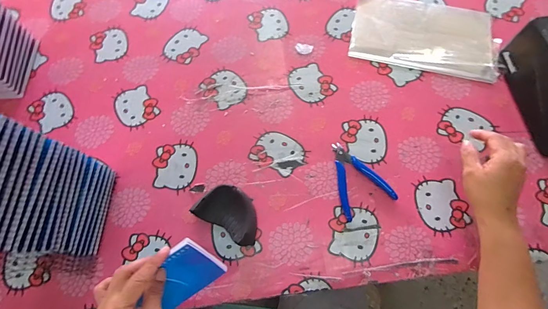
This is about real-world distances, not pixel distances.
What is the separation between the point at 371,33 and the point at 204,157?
0.397m

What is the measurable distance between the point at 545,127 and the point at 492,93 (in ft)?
0.319

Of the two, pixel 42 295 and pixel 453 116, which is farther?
pixel 453 116

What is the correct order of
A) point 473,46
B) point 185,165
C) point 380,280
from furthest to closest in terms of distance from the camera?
point 473,46 → point 185,165 → point 380,280

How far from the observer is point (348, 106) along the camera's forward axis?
0.524 metres

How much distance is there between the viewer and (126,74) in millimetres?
570

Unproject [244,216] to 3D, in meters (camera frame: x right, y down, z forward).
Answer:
(-0.044, 0.093, 0.447)

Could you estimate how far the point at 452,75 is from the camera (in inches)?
21.31

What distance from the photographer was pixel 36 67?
579 millimetres

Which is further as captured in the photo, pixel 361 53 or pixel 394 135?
pixel 361 53

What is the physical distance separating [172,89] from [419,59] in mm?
460

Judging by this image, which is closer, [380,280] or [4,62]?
[380,280]

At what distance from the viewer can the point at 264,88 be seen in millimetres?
542

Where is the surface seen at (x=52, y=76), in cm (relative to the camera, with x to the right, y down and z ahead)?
(-42.5, -15.0, 56.9)

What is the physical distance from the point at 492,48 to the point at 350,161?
352 millimetres

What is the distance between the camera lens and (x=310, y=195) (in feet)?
1.552

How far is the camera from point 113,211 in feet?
1.553

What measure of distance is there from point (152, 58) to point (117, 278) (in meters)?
0.413

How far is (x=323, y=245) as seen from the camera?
0.447m

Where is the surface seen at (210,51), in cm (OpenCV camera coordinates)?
(-12.4, -19.9, 57.7)

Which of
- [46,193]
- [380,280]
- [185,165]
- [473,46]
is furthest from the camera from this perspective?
[473,46]

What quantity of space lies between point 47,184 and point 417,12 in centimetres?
68.0

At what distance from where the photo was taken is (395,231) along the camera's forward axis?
1.466 ft
